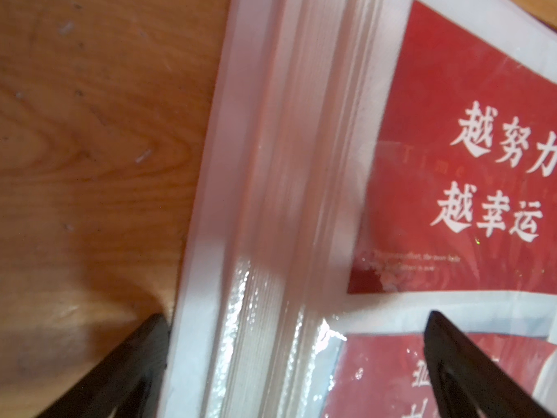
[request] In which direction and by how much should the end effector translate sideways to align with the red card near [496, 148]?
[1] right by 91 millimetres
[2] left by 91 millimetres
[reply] 1
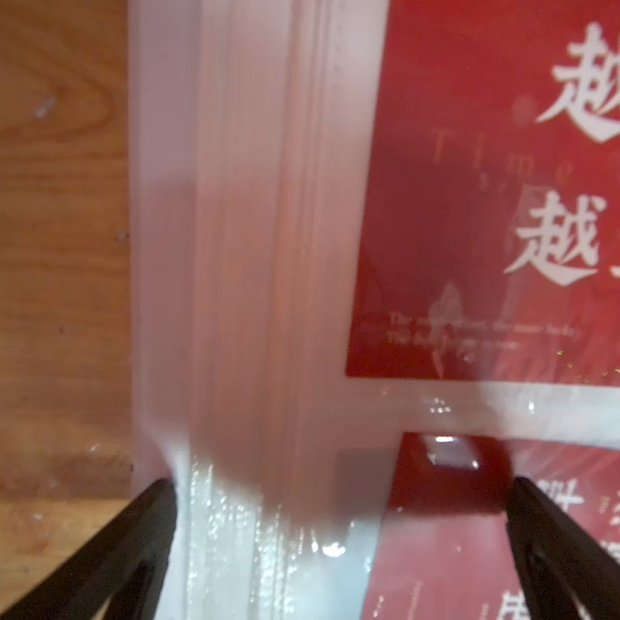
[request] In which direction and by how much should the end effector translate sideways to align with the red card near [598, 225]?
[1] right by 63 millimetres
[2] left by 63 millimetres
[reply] 1
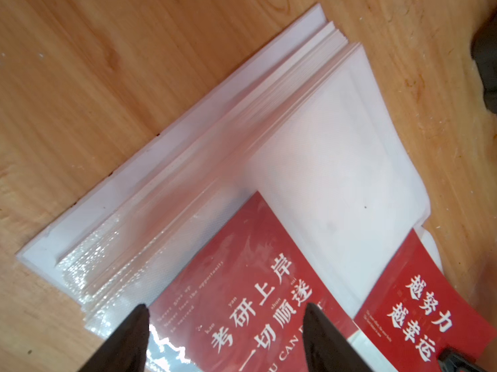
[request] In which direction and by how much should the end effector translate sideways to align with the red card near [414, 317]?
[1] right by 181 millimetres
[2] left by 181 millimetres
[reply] 1
